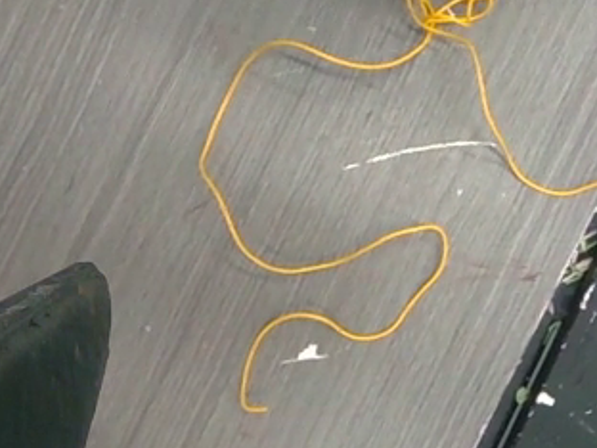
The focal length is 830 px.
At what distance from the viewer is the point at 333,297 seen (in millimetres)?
430

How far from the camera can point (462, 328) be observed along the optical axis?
1.406 feet

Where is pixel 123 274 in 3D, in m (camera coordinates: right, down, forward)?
(-0.088, 0.025, 0.434)

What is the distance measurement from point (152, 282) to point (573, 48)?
0.25 meters

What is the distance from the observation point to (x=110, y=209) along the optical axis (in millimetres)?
433

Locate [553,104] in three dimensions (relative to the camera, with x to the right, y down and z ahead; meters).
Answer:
(0.134, -0.063, 0.422)

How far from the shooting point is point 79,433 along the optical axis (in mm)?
139

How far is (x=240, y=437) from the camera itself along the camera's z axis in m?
0.43

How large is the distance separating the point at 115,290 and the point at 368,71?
0.17 meters

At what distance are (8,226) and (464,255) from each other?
234mm

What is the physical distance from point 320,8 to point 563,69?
131mm

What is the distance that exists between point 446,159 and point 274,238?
0.321 ft

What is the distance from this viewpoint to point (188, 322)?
0.43 m

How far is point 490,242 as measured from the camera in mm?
426

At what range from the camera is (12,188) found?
43.5cm

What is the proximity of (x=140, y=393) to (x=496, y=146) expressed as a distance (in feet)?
0.73

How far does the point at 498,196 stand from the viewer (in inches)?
16.73

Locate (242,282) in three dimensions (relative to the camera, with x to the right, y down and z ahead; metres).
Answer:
(-0.028, 0.030, 0.432)
